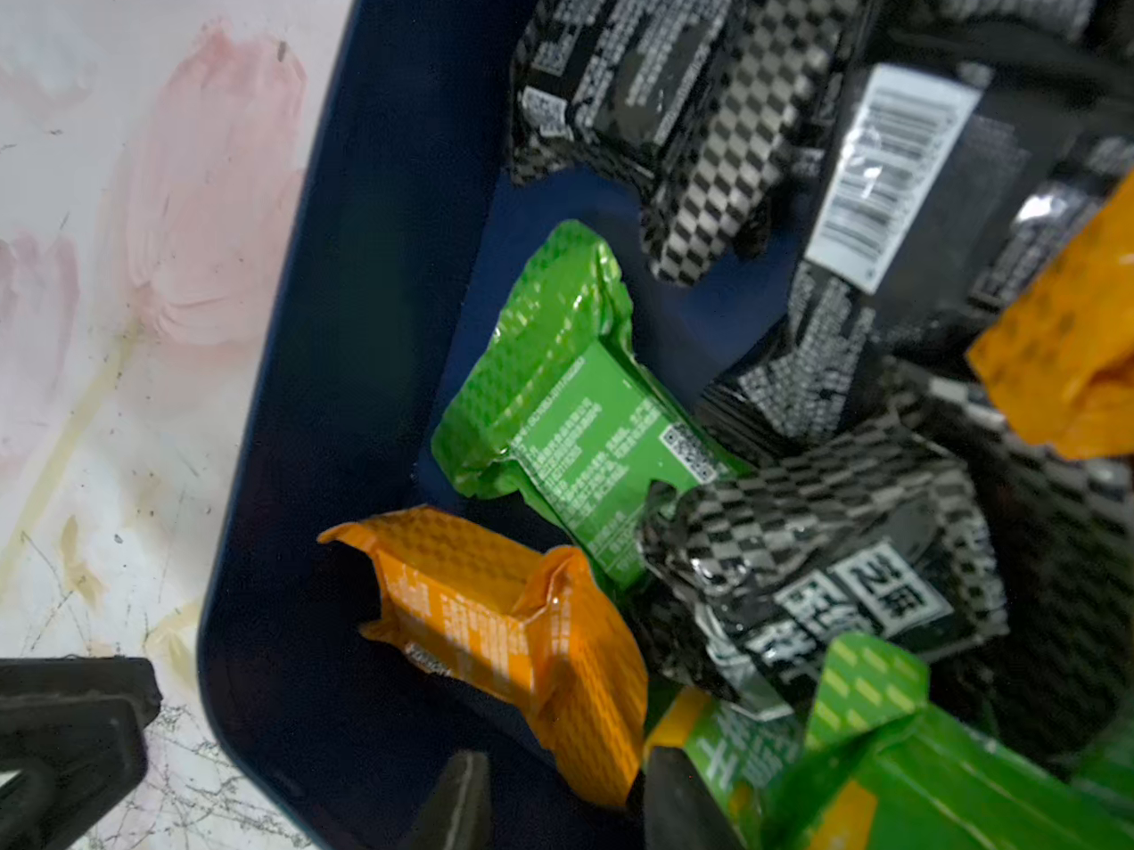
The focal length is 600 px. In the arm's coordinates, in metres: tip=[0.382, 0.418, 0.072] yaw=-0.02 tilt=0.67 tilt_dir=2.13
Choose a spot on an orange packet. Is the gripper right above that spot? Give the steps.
Orange packet: at (499, 615)
Spot straight below the gripper: (609, 734)
Offset right in the picture: about -0.019 m
Offset up in the picture: about 0.021 m
Picture right, in the arm's axes = (cos(yaw), sin(yaw)) = (cos(-0.02), sin(-0.02)) = (1.000, -0.020)
Picture up, in the arm's axes = (-sin(yaw), cos(yaw)) = (0.020, 1.000)
Move = offset right * picture right + offset up * picture up = -0.019 * (1.000, -0.020) + 0.021 * (0.020, 1.000) = (-0.019, 0.021) m
New position = tip + move = (0.382, 0.418) + (-0.019, 0.021) = (0.363, 0.439) m
Distance to move = sqrt((-0.019)^2 + 0.021^2) = 0.028 m
Lined up (within 0.02 m)? 0.028 >= 0.02, so no
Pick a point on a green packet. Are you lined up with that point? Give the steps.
Green packet: at (564, 425)
Spot straight below the gripper: (609, 734)
Offset right in the picture: about -0.011 m
Offset up in the picture: about 0.057 m
Picture right, in the arm's axes = (cos(yaw), sin(yaw)) = (cos(-0.02), sin(-0.02)) = (1.000, -0.020)
Picture up, in the arm's axes = (-sin(yaw), cos(yaw)) = (0.020, 1.000)
Move = offset right * picture right + offset up * picture up = -0.011 * (1.000, -0.020) + 0.057 * (0.020, 1.000) = (-0.010, 0.057) m
New position = tip + move = (0.382, 0.418) + (-0.010, 0.057) = (0.372, 0.475) m
Distance to move = sqrt((-0.010)^2 + 0.057^2) = 0.058 m
Lined up (within 0.02 m)? 0.058 >= 0.02, so no
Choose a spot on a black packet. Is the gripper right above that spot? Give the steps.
Black packet: at (844, 540)
Spot straight below the gripper: (609, 734)
Offset right in the picture: about 0.042 m
Offset up in the picture: about 0.037 m
Picture right, in the arm's axes = (cos(yaw), sin(yaw)) = (cos(-0.02), sin(-0.02)) = (1.000, -0.020)
Picture up, in the arm's axes = (-sin(yaw), cos(yaw)) = (0.020, 1.000)
Move = offset right * picture right + offset up * picture up = 0.042 * (1.000, -0.020) + 0.037 * (0.020, 1.000) = (0.043, 0.036) m
New position = tip + move = (0.382, 0.418) + (0.043, 0.036) = (0.425, 0.454) m
Distance to move = sqrt(0.043^2 + 0.036^2) = 0.056 m
Lined up (within 0.02 m)? 0.056 >= 0.02, so no
